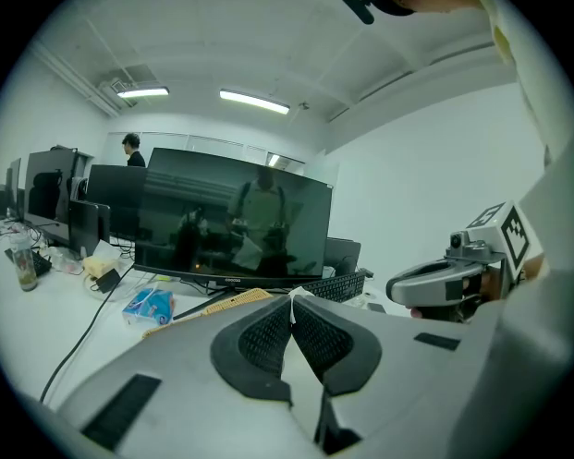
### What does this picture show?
It shows a wide-angle view from a gripper over a cluttered white office desk with several monitors.

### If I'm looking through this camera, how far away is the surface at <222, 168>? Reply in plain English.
0.4 m.

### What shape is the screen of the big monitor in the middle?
A wide rectangle

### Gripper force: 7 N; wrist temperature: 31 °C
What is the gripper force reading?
The gripper force reading is 7 N.

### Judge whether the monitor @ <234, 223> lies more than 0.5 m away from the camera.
nope

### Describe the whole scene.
A gripper with dark ribbed fingertips is held over a white desk in an office, with a large dark monitor in front of it and more screens to the left. A blue packet, a keyboard, cables and other small items lie on the desk, and a second gripper with a black and white marker is on the right. A person with dark hair is visible in the background, under bright ceiling lights.

